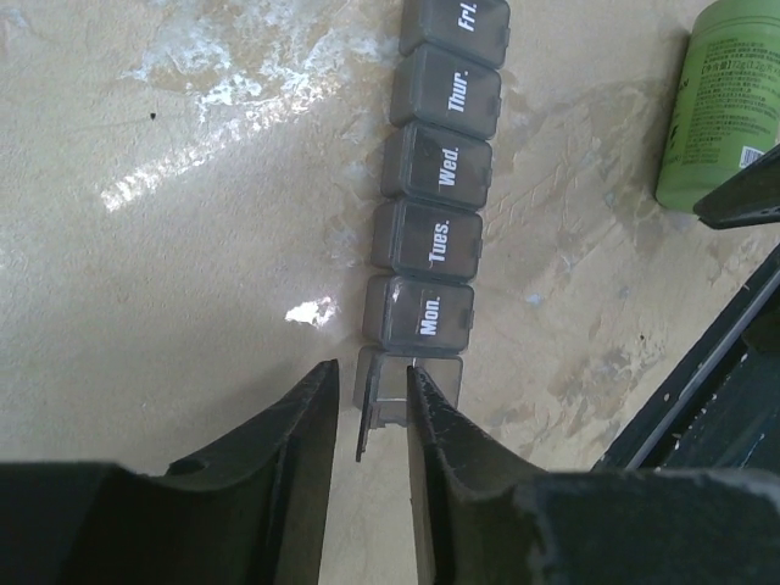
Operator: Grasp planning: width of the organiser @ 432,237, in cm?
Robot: 2.5
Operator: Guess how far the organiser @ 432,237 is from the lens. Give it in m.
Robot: 0.178
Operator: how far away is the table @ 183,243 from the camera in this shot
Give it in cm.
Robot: 15.8
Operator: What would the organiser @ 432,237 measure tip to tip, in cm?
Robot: 4.2
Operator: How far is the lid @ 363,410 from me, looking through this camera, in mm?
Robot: 182
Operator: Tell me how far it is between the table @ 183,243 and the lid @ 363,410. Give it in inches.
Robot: 3.5
